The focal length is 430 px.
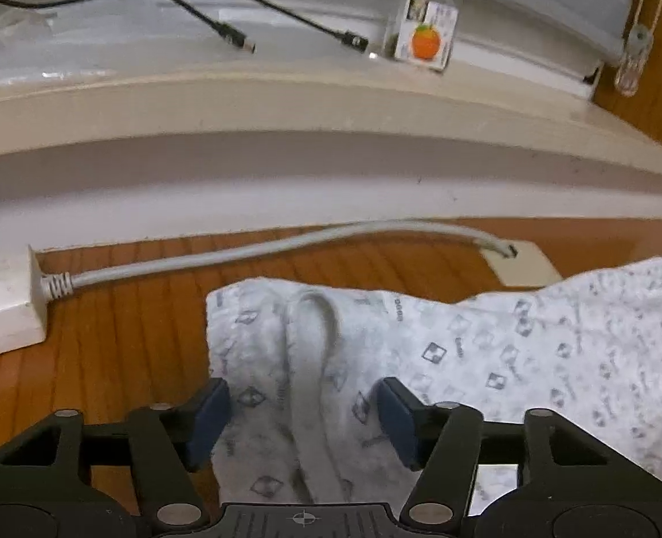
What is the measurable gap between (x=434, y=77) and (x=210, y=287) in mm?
198

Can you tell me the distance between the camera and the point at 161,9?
0.741ft

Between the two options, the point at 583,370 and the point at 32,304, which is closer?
the point at 32,304

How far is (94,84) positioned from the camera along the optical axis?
6.16 inches

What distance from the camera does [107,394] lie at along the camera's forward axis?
0.563 ft

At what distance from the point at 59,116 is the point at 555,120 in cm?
31.0

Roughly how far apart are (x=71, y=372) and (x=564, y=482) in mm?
199

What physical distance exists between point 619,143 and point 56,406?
1.510ft

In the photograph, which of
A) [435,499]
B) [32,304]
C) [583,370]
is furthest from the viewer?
[583,370]

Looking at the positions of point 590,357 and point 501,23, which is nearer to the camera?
point 590,357

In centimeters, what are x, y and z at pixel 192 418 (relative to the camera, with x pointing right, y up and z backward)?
(-3.4, -3.7, -10.0)

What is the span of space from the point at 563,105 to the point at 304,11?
245mm

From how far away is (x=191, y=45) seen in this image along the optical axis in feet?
0.707

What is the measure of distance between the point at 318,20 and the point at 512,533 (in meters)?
0.326

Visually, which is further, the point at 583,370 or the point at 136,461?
the point at 583,370

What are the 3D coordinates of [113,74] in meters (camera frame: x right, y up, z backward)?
(-0.097, 0.089, -0.165)

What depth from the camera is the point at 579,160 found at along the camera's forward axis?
1.250 feet

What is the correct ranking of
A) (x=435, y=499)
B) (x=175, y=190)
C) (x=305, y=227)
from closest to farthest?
(x=435, y=499) → (x=175, y=190) → (x=305, y=227)

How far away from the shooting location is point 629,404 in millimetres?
207

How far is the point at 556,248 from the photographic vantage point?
0.367 m

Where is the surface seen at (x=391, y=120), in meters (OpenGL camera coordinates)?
(0.033, 0.081, -0.227)

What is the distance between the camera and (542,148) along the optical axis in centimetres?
28.6

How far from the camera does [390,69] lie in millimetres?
254
